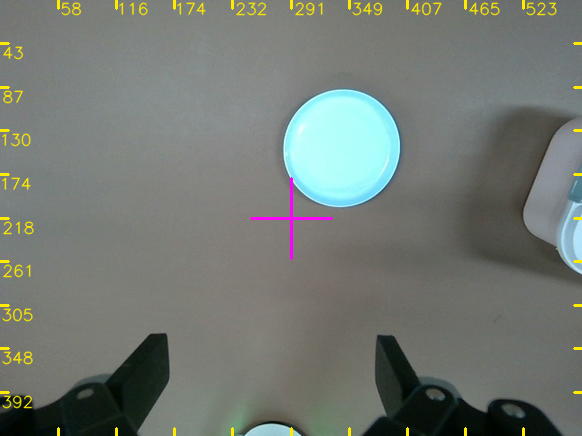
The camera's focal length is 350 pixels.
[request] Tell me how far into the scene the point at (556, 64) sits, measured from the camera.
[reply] Seen from the camera, the point at (556, 64) lies at a depth of 53.1 cm.
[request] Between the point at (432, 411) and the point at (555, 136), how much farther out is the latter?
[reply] In this image, the point at (555, 136) is behind the point at (432, 411) by roughly 43.6 cm.
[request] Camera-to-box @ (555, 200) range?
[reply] The camera sees the box @ (555, 200) at a depth of 48.1 cm.
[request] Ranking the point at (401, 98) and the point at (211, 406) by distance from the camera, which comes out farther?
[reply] Comparing the point at (401, 98) with the point at (211, 406), the object at greater depth is the point at (211, 406).
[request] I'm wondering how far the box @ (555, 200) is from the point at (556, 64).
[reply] The box @ (555, 200) lies at a distance from the point at (556, 64) of about 21.9 cm.
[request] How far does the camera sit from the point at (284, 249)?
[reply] The point at (284, 249) appears at a camera distance of 62.7 cm.
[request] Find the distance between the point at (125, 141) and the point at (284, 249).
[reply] Measured in 3D, the distance from the point at (125, 141) to the point at (284, 249) is 33.4 cm.
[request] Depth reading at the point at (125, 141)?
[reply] The point at (125, 141) lies at roughly 60.7 cm from the camera.
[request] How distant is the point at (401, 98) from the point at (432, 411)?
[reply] The Euclidean distance from the point at (432, 411) to the point at (401, 98) measures 54.1 cm.
